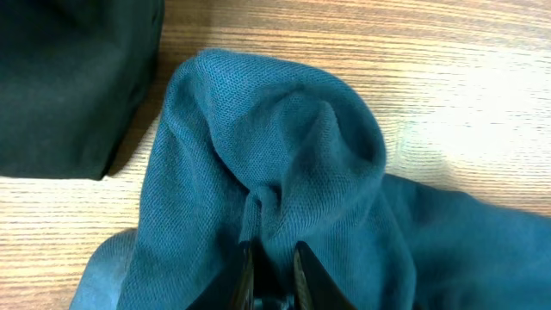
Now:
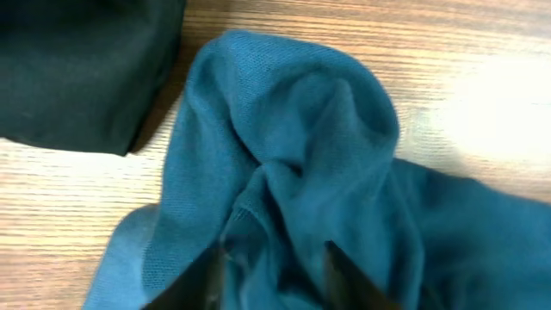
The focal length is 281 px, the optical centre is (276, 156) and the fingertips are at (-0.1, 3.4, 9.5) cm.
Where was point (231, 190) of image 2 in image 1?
[213, 218]
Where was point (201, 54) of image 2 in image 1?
[178, 74]
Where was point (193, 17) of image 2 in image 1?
[172, 32]
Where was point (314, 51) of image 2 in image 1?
[295, 71]
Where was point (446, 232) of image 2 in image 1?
[437, 248]
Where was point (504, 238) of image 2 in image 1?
[494, 252]
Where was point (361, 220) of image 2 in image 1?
[348, 246]
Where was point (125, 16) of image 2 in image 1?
[92, 38]
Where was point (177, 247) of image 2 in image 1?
[156, 282]
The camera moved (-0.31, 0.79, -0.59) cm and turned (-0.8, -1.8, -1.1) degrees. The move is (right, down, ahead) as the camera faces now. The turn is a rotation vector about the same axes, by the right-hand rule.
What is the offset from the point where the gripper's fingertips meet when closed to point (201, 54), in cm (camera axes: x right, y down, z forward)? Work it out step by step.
Same point in image 1: (178, 74)
Lens distortion: small
Corrected for the turn = (178, 74) rotated by (0.8, 1.8, 1.1) degrees = (189, 69)
Disparity in y = 69 - 54 = 15 px
Pixels from centre = 69 - 156 = -87 px
Depth = (focal length × move down - pixels from centre × move ahead) / disparity = (281 × 0.79 - (-87) × (-0.59)) / 15 = (221.99 - 51.33) / 15 = 170.66 / 15 = 11.4 cm
Right of the camera = (x - centre x) × depth / focal length = (201 - 276) × 11.4 / 281 = -3.0 cm
Down from the camera = (y - centre y) × depth / focal length = (54 - 156) × 11.4 / 281 = -4.1 cm
From the fingertips = (right, down, depth) - fingertips = (-3.0, -4.1, 11.4) - (-0.1, 3.4, 9.5) = (-2.9, -7.5, 1.9) cm
Would the fingertips close on that exact spot? no
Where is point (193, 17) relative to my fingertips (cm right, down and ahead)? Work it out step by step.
Same point in image 1: (172, 32)
Lens distortion: small
Corrected for the turn = (172, 32) rotated by (0.8, 1.8, 1.1) degrees = (184, 27)
Disparity in y = 27 - 17 = 10 px
Pixels from centre = 27 - 156 = -129 px
Depth = (focal length × move down - pixels from centre × move ahead) / disparity = (281 × 0.79 - (-129) × (-0.59)) / 10 = (221.99 - 76.11) / 10 = 145.88 / 10 = 14.6 cm
Right of the camera = (x - centre x) × depth / focal length = (193 - 276) × 14.6 / 281 = -4.3 cm
Down from the camera = (y - centre y) × depth / focal length = (17 - 156) × 14.6 / 281 = -7.2 cm
From the fingertips = (right, down, depth) - fingertips = (-4.3, -7.2, 14.6) - (-0.1, 3.4, 9.5) = (-4.2, -10.6, 5.1) cm
Would the fingertips close on that exact spot? no
